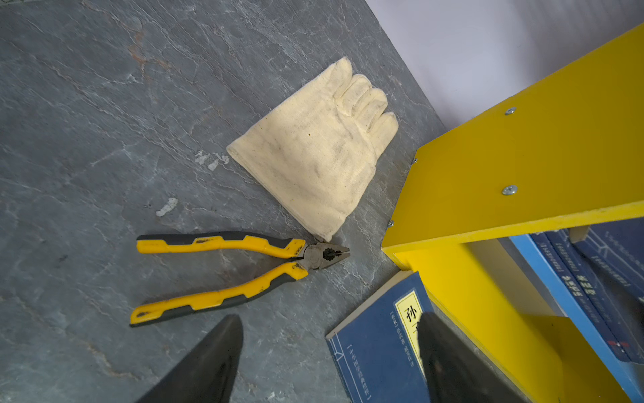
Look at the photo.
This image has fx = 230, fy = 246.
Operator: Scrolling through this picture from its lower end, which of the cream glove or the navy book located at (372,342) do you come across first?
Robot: the navy book
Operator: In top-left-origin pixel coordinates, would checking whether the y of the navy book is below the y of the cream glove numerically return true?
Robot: no
